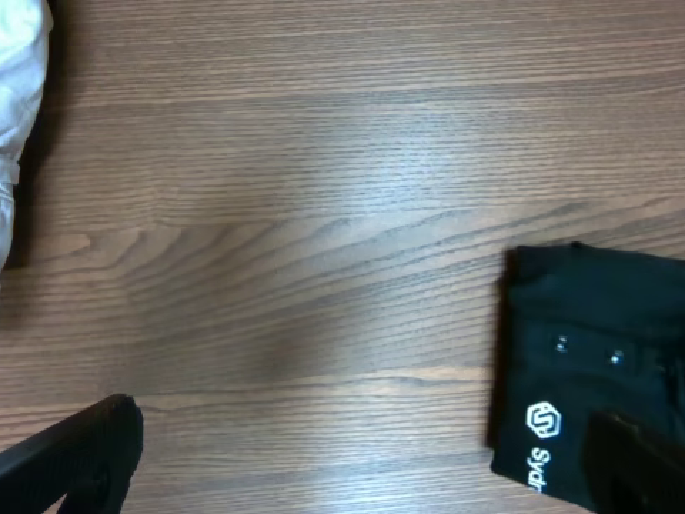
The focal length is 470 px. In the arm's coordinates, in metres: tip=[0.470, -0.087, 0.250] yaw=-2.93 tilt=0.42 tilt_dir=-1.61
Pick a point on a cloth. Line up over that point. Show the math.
Cloth: pixel (644, 340)
Spot straight below the gripper: (327, 286)
Offset right in the picture: about 0.226 m
Offset up in the picture: about -0.034 m
Picture right, in the arm's axes = (cos(yaw), sin(yaw)) = (cos(-2.93), sin(-2.93)) = (-0.978, -0.210)
Picture up, in the arm's axes = (-sin(yaw), cos(yaw)) = (0.210, -0.978)
Move = offset right * picture right + offset up * picture up = 0.226 * (-0.978, -0.210) + (-0.034) * (0.210, -0.978) = (-0.228, -0.014) m
Target = tip + move = (0.470, -0.087) + (-0.228, -0.014) = (0.242, -0.101) m
Distance to move = sqrt((-0.228)^2 + (-0.014)^2) = 0.228 m
Lined up already (within 0.02 m)? 0.228 >= 0.02, so no
